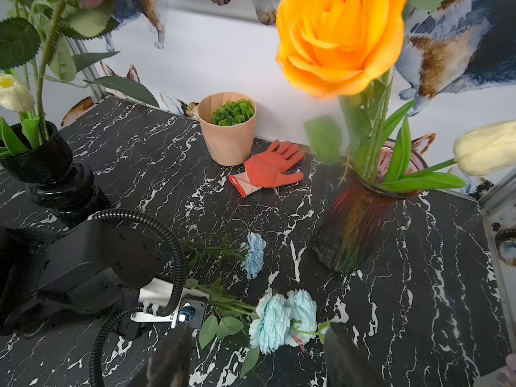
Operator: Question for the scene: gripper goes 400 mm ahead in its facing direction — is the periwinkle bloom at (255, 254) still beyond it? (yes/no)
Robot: no
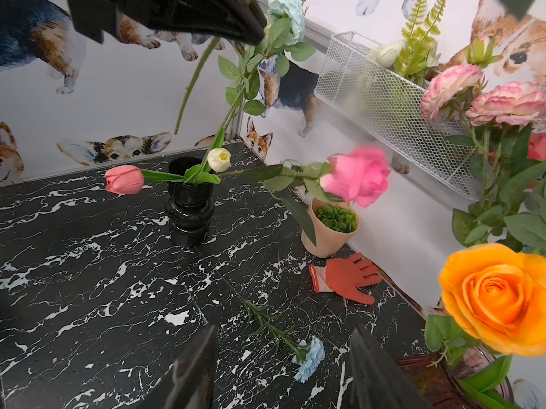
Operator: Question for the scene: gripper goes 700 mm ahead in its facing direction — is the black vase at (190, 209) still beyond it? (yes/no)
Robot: no
